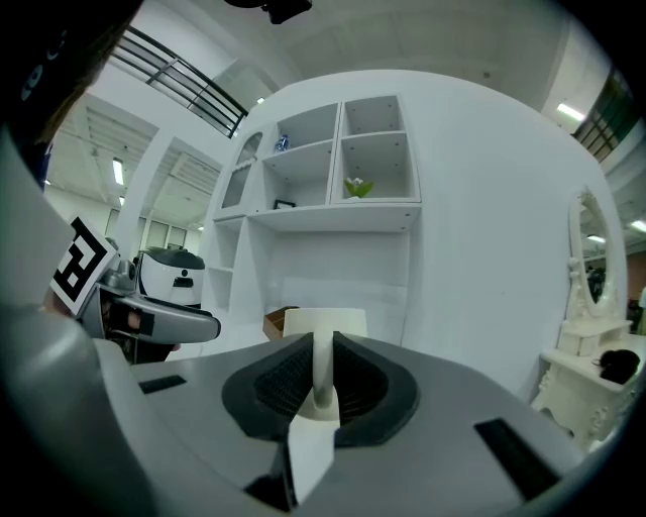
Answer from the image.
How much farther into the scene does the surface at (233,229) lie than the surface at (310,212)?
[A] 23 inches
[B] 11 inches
B
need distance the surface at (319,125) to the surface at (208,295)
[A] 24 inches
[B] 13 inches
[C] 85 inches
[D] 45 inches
D
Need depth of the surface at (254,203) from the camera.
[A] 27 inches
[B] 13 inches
A
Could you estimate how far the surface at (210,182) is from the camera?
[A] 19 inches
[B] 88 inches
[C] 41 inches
B
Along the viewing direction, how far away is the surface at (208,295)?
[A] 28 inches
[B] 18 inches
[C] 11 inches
A
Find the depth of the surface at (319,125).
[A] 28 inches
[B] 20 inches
A
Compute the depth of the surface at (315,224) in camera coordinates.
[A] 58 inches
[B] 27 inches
B
